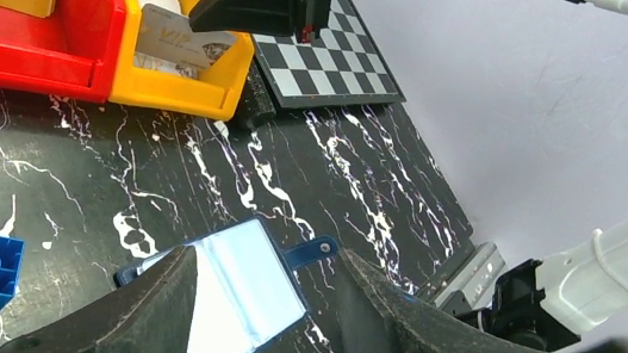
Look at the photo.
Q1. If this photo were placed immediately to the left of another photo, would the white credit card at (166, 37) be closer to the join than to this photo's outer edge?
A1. No.

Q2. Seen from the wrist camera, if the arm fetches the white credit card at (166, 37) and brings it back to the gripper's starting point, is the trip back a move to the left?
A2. No.

